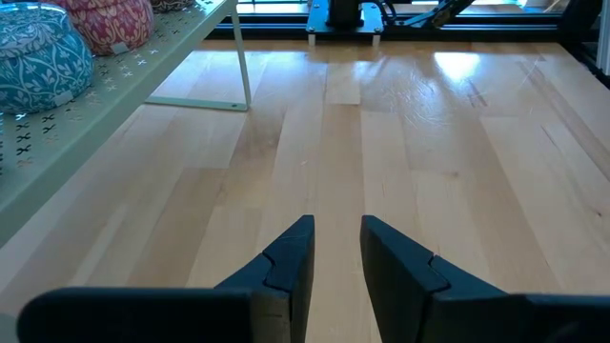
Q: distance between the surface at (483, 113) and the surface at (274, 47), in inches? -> 13.1
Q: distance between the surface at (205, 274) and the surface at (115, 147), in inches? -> 8.2
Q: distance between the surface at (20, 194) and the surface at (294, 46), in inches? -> 18.1
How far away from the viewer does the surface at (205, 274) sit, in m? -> 0.242
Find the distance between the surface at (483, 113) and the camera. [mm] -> 373
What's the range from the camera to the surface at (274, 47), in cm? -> 51.3
